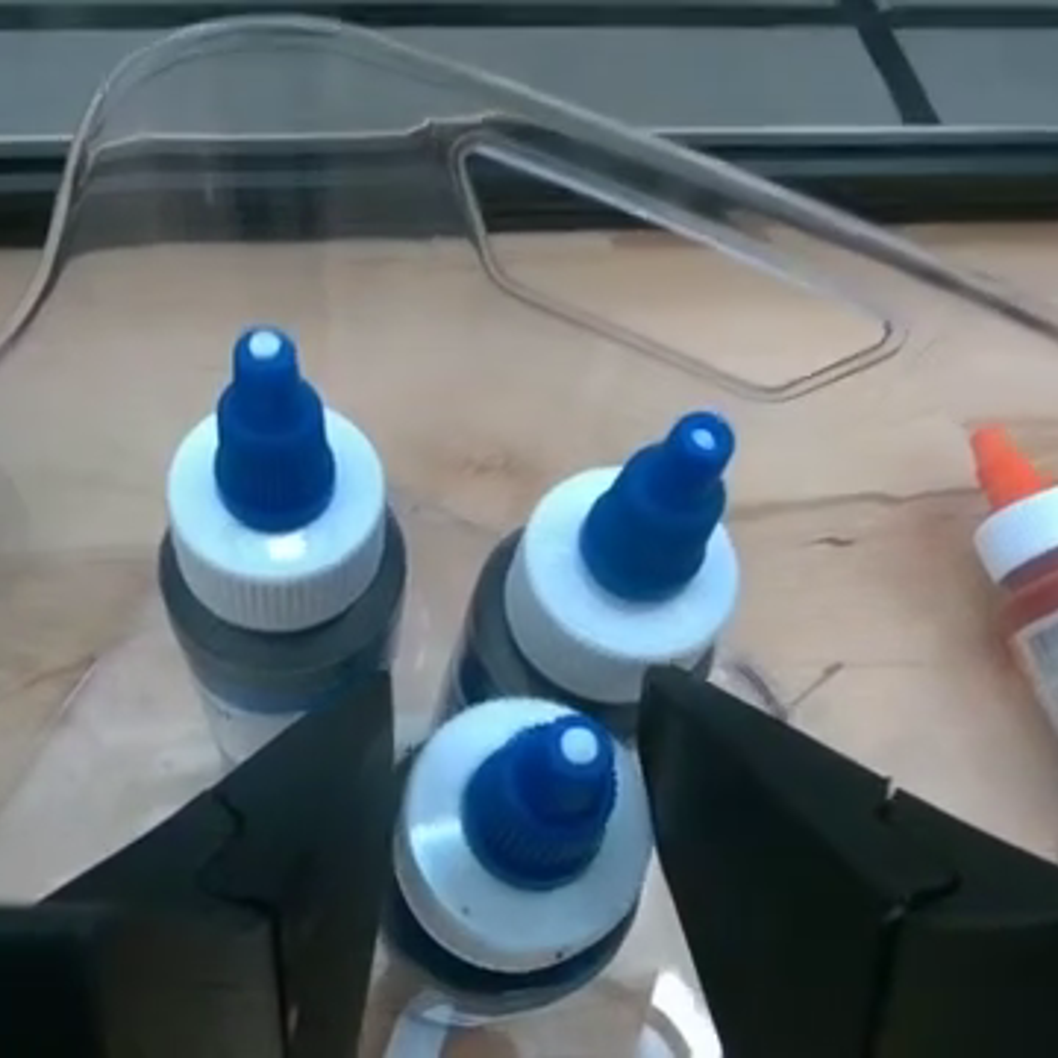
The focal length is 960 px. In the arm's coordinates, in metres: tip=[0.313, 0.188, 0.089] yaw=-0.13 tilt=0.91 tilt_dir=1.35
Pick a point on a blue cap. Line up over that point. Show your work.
Blue cap: at (274, 468)
Spot straight below the gripper: (529, 704)
Gap right in the picture ≈ -0.030 m
Gap up in the picture ≈ 0.020 m
Picture right, in the arm's axes = (cos(yaw), sin(yaw)) = (cos(-0.13), sin(-0.13)) = (0.992, -0.130)
Picture up, in the arm's axes = (-sin(yaw), cos(yaw)) = (0.130, 0.992)
Move = gap right · picture right + gap up · picture up = -0.030 · (0.992, -0.130) + 0.020 · (0.130, 0.992) = (-0.027, 0.024) m
Target = tip + move = (0.313, 0.188) + (-0.027, 0.024) = (0.286, 0.212) m
Distance to move = √((-0.027)² + 0.024²) = 0.036 m
Lined up before the move (within 0.02 m)? 0.036 ≥ 0.02, so no
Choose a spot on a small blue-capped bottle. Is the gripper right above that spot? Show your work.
Small blue-capped bottle: at (280, 545)
Spot straight below the gripper: (529, 704)
Gap right in the picture ≈ -0.029 m
Gap up in the picture ≈ 0.017 m
Picture right, in the arm's axes = (cos(yaw), sin(yaw)) = (cos(-0.13), sin(-0.13)) = (0.992, -0.130)
Picture up, in the arm's axes = (-sin(yaw), cos(yaw)) = (0.130, 0.992)
Move = gap right · picture right + gap up · picture up = -0.029 · (0.992, -0.130) + 0.017 · (0.130, 0.992) = (-0.027, 0.021) m
Target = tip + move = (0.313, 0.188) + (-0.027, 0.021) = (0.286, 0.209) m
Distance to move = √((-0.027)² + 0.021²) = 0.034 m
Lined up (within 0.02 m)? 0.034 ≥ 0.02, so no
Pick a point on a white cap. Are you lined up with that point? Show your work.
White cap: at (1053, 518)
Spot straight below the gripper: (529, 704)
Gap right in the picture ≈ 0.137 m
Gap up in the picture ≈ 0.075 m
Picture right, in the arm's axes = (cos(yaw), sin(yaw)) = (cos(-0.13), sin(-0.13)) = (0.992, -0.130)
Picture up, in the arm's axes = (-sin(yaw), cos(yaw)) = (0.130, 0.992)
Move = gap right · picture right + gap up · picture up = 0.137 · (0.992, -0.130) + 0.075 · (0.130, 0.992) = (0.146, 0.057) m
Target = tip + move = (0.313, 0.188) + (0.146, 0.057) = (0.459, 0.245) m
Distance to move = √(0.146² + 0.057²) = 0.157 m
Lined up (within 0.02 m)? 0.157 ≥ 0.02, so no
